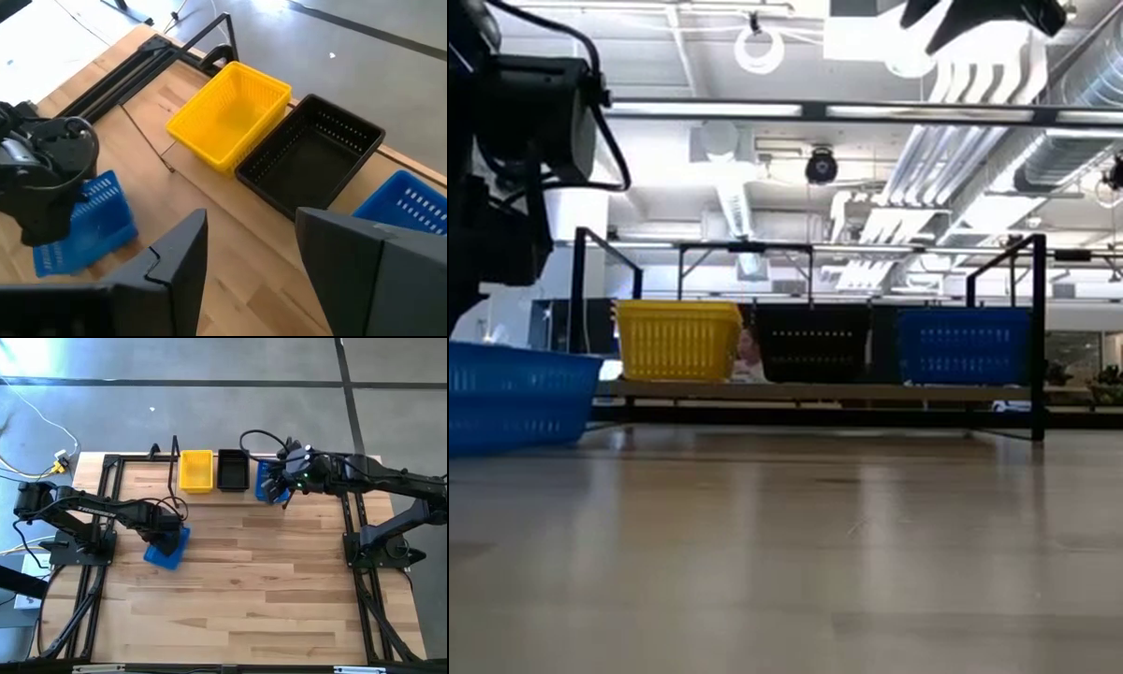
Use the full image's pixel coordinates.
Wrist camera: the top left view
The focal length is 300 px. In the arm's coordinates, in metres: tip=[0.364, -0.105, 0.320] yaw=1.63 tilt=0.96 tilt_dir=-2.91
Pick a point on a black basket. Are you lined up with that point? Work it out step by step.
Black basket: pixel (308, 153)
Spot straight below the gripper: (297, 322)
Gap right in the picture ≈ 0.045 m
Gap up in the picture ≈ 0.226 m
Picture right, in the arm's axes = (cos(yaw), sin(yaw)) = (cos(1.63), sin(1.63)) = (-0.059, 0.998)
Picture up, in the arm's axes = (-sin(yaw), cos(yaw)) = (-0.998, -0.059)
Move = gap right × picture right + gap up × picture up = 0.045 × (-0.059, 0.998) + 0.226 × (-0.998, -0.059) = (-0.228, 0.032) m
New position = tip + move = (0.364, -0.105) + (-0.228, 0.032) = (0.136, -0.073) m
Length of the move = √((-0.228)² + 0.032²) = 0.230 m
Lined up (within 0.02 m)? 0.230 ≥ 0.02, so no
